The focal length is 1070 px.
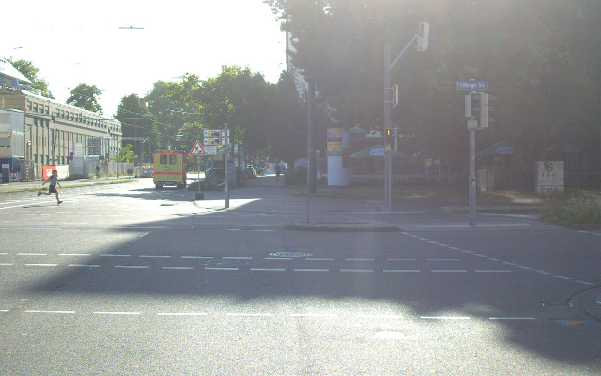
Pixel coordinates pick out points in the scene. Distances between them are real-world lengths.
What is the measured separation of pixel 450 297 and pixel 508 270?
3.44 meters

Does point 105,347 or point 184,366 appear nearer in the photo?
point 184,366

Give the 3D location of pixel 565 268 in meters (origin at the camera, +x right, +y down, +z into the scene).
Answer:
(4.24, 1.32, 17.02)

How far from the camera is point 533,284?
14.8 m

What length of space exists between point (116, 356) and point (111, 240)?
12.7 metres

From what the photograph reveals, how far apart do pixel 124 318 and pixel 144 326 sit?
0.74m

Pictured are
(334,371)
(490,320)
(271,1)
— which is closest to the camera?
(334,371)

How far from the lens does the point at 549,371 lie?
8.68 m

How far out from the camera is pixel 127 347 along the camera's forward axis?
9.42 meters

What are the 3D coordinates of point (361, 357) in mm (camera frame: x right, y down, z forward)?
(539, 1463, 9151)

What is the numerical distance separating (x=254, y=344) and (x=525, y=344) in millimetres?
2502

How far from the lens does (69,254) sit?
60.2 ft

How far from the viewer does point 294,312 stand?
11800mm

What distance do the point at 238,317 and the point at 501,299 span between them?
373cm

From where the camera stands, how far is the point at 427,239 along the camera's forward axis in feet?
73.3

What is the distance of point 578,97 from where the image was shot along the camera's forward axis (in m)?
43.7

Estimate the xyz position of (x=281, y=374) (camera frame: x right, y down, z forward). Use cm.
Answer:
(-13, 146, 829)

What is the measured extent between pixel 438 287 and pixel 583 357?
17.4ft

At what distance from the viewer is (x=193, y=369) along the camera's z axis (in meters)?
8.40

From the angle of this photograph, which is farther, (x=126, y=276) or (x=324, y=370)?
(x=126, y=276)

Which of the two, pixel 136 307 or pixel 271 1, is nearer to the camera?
pixel 136 307

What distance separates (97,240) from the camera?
21328mm

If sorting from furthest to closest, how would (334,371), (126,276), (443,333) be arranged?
1. (126,276)
2. (443,333)
3. (334,371)
